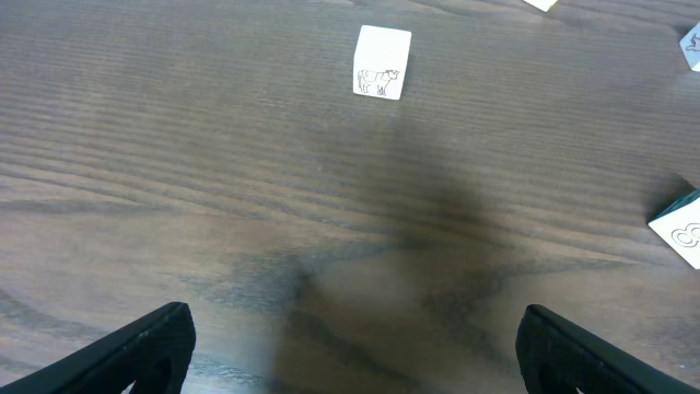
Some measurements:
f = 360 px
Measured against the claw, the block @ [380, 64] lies right.
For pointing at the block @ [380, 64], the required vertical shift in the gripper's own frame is up.
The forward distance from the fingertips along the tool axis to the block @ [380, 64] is 14.9 cm.
